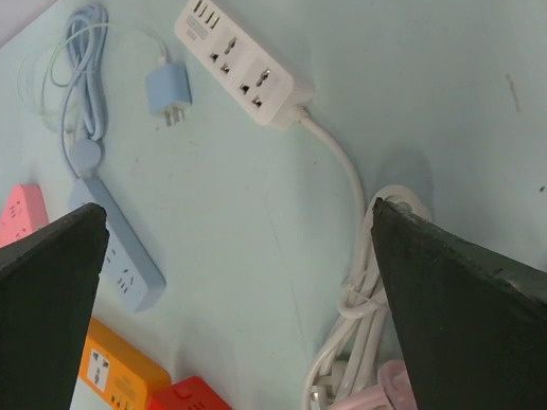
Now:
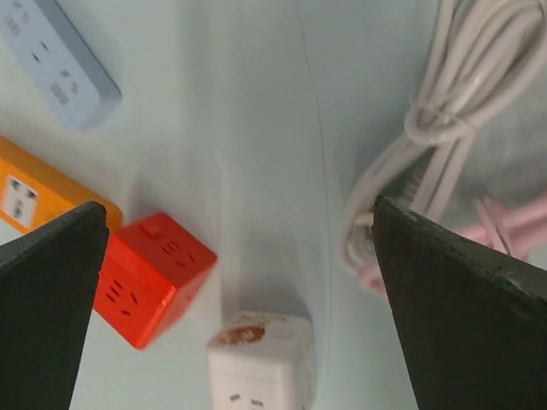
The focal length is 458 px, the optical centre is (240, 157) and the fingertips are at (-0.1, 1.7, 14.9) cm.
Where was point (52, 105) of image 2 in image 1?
[119, 294]
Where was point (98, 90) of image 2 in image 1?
[145, 281]
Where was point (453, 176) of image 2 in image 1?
[371, 346]
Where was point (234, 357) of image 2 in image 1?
out of view
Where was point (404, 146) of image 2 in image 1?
[342, 321]
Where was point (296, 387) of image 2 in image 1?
out of view
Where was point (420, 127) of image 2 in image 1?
[348, 306]
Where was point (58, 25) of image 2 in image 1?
[123, 236]
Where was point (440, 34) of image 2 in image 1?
[355, 235]
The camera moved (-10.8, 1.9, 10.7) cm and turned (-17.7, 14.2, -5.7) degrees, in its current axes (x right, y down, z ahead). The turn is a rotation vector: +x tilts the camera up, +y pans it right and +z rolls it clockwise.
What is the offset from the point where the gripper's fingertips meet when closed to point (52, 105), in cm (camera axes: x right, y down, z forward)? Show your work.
Match in image 1: (119, 294)
Lens distortion: small
With the camera's turn undone = (119, 294) rotated by (17.7, -14.2, 5.7) degrees = (-14, 135)
Shift in x = -14 - 52 = -66 px
Pixels from centre = -14 - 240 = -254 px
Depth = (focal length * move right - pixels from centre * move ahead) / shift = (458 * (-10.8) - (-254) * 10.7) / (-66) = (-4946.4 - (-2717.8)) / (-66) = -2228.6 / (-66) = 33.8 cm
Right of the camera = (x - centre x) * depth / focal length = (52 - 240) * 33.8 / 458 = -13.9 cm
Down from the camera = (y - centre y) * depth / focal length = (105 - 157) * 33.8 / 458 = -3.8 cm
Offset = (right, down, depth) - fingertips = (-13.9, -3.8, 33.8) - (-0.1, 1.7, 14.9) = (-13.8, -5.5, 18.9) cm
Would the fingertips close on that exact spot? no
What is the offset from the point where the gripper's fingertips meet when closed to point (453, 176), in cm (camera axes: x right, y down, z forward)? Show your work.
Match in image 1: (371, 346)
Lens distortion: small
With the camera's turn undone = (371, 346) rotated by (17.7, -14.2, 5.7) degrees = (238, 196)
Shift in x = 238 - 453 = -215 px
Pixels from centre = 238 - 240 = -2 px
Depth = (focal length * move right - pixels from centre * move ahead) / shift = (458 * (-10.8) - (-2) * 10.7) / (-215) = (-4946.4 - (-21.4)) / (-215) = -4925 / (-215) = 22.9 cm
Right of the camera = (x - centre x) * depth / focal length = (453 - 240) * 22.9 / 458 = 10.7 cm
Down from the camera = (y - centre y) * depth / focal length = (176 - 157) * 22.9 / 458 = 0.9 cm
Offset = (right, down, depth) - fingertips = (10.7, 0.9, 22.9) - (-0.1, 1.7, 14.9) = (10.8, -0.8, 8.0) cm
Would the fingertips close on that exact spot? no
